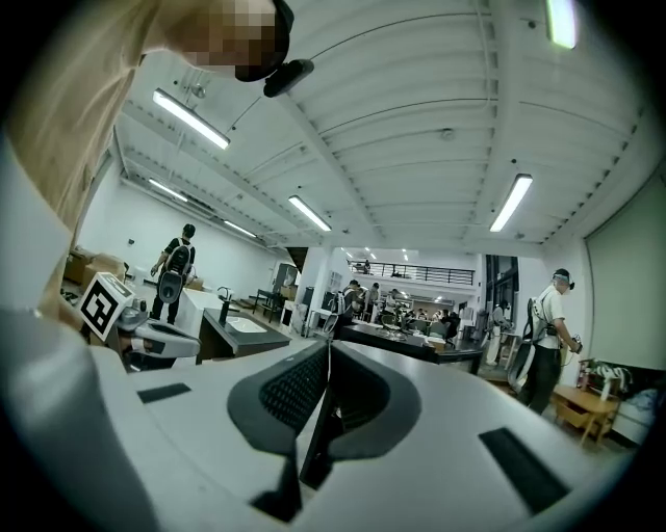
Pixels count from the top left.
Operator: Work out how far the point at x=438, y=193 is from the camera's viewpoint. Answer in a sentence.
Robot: The depth of the point at x=438, y=193 is 2.05 meters.
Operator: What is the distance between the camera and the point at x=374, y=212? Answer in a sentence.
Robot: The point at x=374, y=212 lies at roughly 3.02 meters from the camera.
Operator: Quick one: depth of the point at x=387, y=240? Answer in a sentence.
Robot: Relative to the camera, the point at x=387, y=240 sits at a depth of 3.93 meters.
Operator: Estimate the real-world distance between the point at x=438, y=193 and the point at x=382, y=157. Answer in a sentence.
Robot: The estimated distance from the point at x=382, y=157 to the point at x=438, y=193 is 1.05 meters.
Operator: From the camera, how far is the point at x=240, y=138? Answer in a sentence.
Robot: Measured from the camera, the point at x=240, y=138 is 1.83 meters away.
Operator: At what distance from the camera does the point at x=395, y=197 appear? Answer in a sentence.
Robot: The image puts the point at x=395, y=197 at a depth of 2.45 meters.
